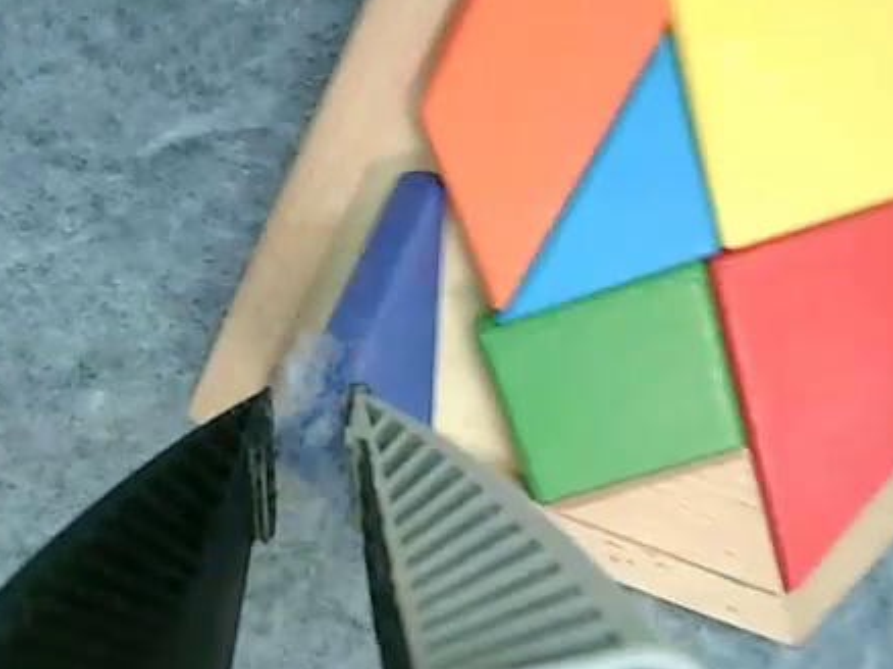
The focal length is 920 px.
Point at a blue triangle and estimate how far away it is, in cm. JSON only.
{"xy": [639, 215], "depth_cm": 12.6}
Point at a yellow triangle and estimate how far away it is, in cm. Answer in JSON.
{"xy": [828, 5], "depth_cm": 11.5}
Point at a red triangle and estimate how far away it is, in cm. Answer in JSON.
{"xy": [855, 315], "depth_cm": 13.3}
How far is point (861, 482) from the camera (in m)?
0.15
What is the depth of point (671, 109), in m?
0.12
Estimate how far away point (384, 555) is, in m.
0.10
